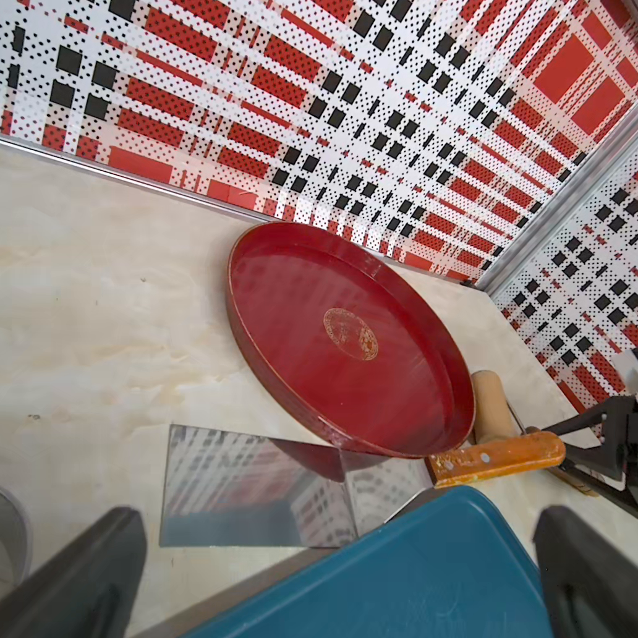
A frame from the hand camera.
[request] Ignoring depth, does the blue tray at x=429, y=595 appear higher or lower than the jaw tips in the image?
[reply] Lower.
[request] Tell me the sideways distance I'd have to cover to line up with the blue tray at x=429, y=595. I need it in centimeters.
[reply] 6.6 centimeters right.
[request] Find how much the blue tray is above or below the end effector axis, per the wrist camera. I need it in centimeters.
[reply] 21.5 centimeters down.
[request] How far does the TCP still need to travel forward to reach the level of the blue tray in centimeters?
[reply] 10.7 centimeters.
